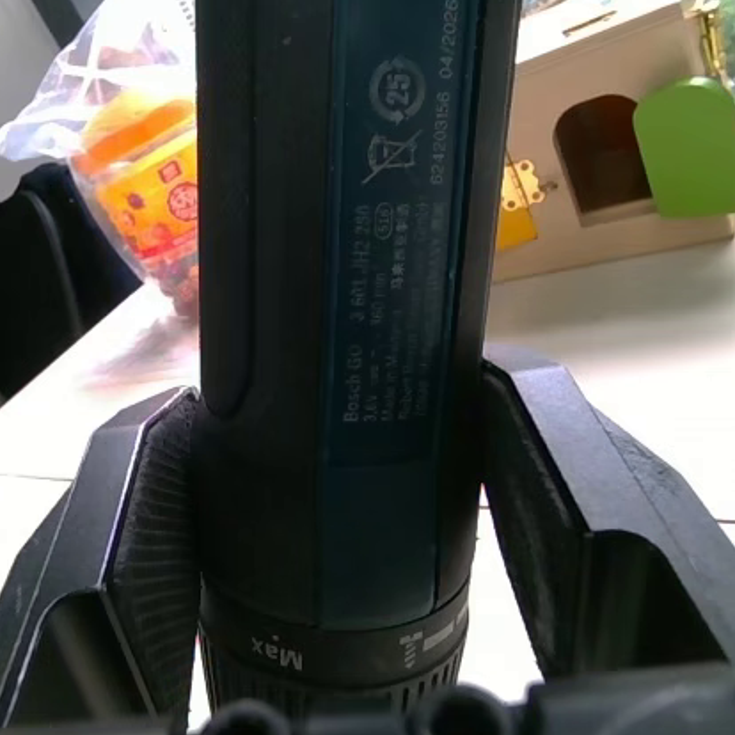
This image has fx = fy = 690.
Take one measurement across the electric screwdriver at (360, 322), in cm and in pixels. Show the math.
Real span ≈ 3.1 cm
Endpoints: (202, 321), (484, 323)
Span in the image = √((484 - 202)² + (323 - 321)²) = 282 px
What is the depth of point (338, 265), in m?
0.068
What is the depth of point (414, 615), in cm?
8.4
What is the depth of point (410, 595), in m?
0.083
